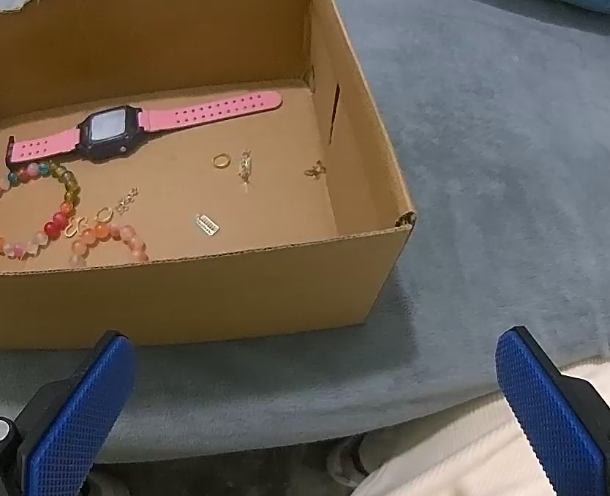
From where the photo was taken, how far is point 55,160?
302 mm

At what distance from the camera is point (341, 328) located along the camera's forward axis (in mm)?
250

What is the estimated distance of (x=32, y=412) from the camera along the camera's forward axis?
7.4 centimetres

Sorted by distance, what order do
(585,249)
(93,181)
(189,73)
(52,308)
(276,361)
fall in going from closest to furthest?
(52,308) → (276,361) → (585,249) → (93,181) → (189,73)

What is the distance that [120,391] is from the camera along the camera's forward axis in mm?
101

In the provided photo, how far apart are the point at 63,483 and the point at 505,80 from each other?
418mm

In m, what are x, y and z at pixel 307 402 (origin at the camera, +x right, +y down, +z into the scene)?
(0.001, 0.084, 0.235)

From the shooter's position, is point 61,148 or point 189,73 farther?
point 189,73

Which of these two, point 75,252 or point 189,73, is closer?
point 75,252

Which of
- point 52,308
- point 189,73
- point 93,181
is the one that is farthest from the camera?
point 189,73

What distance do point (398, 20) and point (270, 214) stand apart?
0.251m

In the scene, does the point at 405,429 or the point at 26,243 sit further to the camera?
the point at 405,429

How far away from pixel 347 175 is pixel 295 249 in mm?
94

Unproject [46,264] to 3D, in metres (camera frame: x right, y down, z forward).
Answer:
(-0.173, 0.014, 0.266)

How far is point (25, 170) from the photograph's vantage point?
0.293 m

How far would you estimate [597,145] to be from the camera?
32.7 cm

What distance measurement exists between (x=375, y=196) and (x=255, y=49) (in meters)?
0.191

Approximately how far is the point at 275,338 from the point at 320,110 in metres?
0.155

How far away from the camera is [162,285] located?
167 millimetres

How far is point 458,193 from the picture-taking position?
0.298 metres

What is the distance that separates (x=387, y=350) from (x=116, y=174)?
218mm

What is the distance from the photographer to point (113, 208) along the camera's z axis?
0.287 meters

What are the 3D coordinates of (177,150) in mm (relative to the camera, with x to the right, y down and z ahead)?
(-93, -70, 311)
